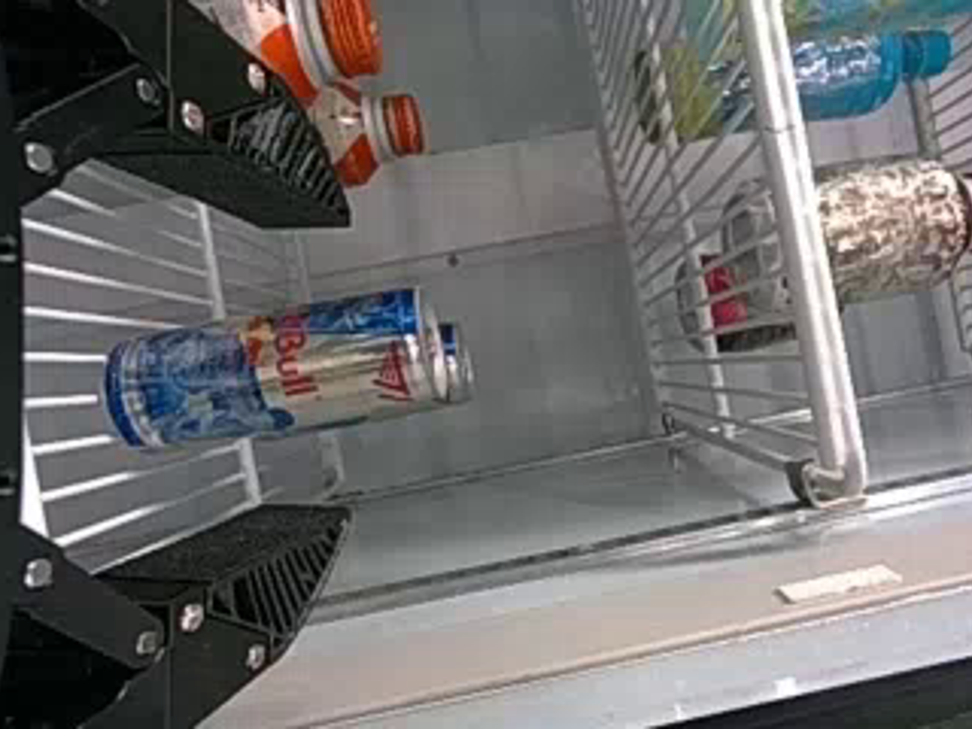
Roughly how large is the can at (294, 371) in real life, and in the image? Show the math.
Real size ≈ 13.6 cm
Opposite edges: (108, 405), (437, 345)
Apparent size = √((437 - 108)² + (405 - 345)²) = 334 px
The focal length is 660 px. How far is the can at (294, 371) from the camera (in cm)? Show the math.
Depth = focal length · real size / apparent size = 660 · 13.6 / 334 = 26.9 cm
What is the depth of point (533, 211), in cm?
56.5
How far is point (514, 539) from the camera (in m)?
0.316
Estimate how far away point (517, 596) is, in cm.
24.3
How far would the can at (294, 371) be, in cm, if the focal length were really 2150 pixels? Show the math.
Depth = focal length · real size / apparent size = 2150 · 13.6 / 334 = 87.5 cm
